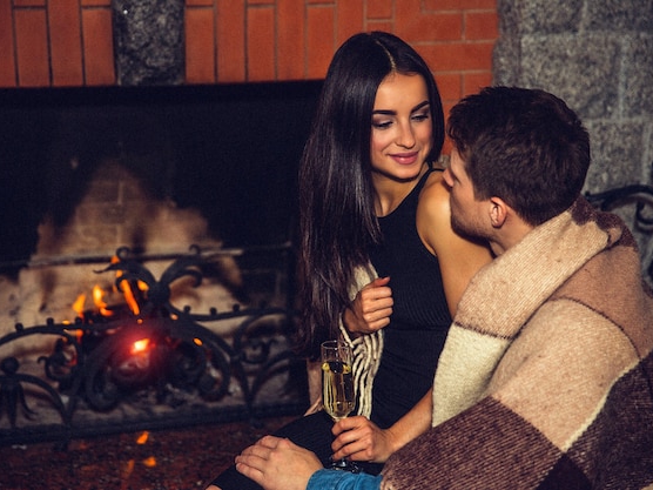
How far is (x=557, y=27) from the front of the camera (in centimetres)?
310

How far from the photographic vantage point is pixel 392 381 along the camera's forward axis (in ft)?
8.08

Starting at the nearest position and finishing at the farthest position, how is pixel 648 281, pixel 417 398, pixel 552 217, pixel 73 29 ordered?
pixel 552 217
pixel 417 398
pixel 73 29
pixel 648 281

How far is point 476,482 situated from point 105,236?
231 centimetres

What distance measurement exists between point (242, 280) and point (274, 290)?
0.49 feet

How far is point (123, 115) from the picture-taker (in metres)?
3.42

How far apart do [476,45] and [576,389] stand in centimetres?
188

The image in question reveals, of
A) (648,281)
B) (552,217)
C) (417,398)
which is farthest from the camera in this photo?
(648,281)

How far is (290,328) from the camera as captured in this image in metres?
3.69

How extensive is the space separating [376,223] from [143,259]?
4.83 feet

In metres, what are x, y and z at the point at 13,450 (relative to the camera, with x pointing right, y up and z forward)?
(-1.15, -0.75, 3.20)

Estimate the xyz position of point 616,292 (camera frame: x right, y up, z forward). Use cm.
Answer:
(57, -9, 173)

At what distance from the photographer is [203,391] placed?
3434mm

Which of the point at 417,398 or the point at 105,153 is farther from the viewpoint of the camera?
the point at 105,153

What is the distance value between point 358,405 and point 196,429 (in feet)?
3.51

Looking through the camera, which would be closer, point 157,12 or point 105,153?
point 157,12

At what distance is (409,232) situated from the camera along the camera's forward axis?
2413mm

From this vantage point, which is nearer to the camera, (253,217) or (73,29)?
(73,29)

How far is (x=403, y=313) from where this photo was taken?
2405 millimetres

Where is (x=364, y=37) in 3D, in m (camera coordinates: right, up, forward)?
(0.11, 0.59, 2.49)

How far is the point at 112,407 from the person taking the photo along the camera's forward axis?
11.4ft

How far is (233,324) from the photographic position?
3.79m

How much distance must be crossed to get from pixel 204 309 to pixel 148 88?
0.97 meters
